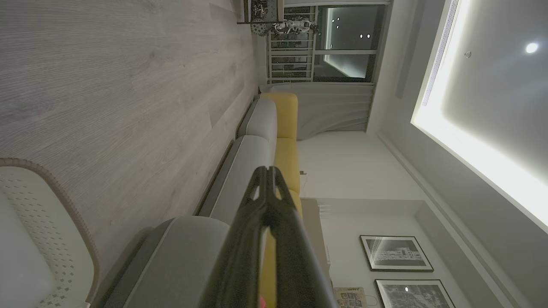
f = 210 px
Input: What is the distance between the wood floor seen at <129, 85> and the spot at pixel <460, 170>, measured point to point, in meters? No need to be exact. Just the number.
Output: 3.1
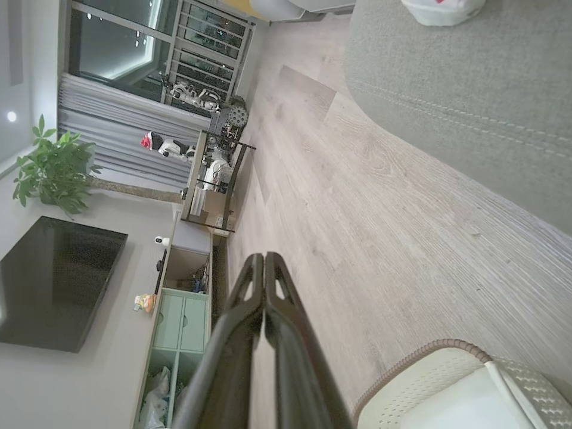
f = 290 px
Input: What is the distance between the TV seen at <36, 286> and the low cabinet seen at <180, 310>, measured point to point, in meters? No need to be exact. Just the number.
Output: 1.0
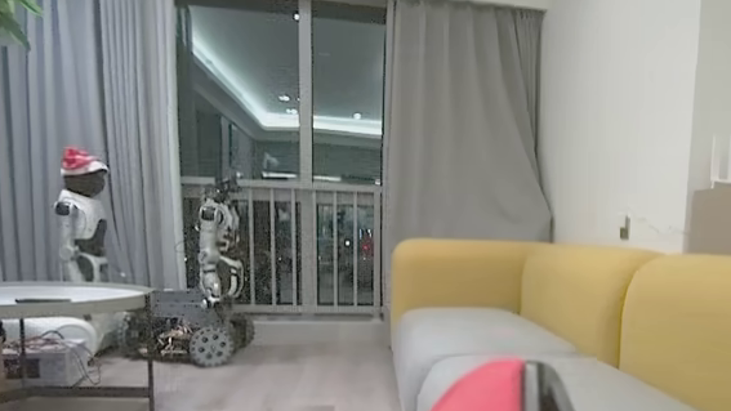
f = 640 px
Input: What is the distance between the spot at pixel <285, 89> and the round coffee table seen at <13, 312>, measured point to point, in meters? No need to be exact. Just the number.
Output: 2.3
